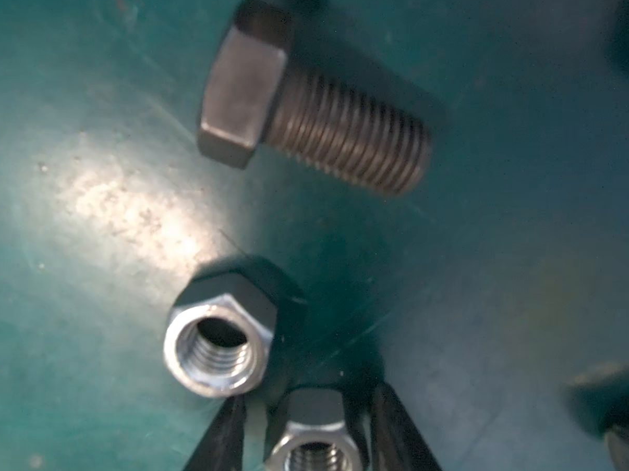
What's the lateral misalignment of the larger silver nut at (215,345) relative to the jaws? Left 2.4 cm.
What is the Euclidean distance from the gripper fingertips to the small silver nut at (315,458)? 0.6 cm.
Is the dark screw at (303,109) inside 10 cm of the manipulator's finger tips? Yes.
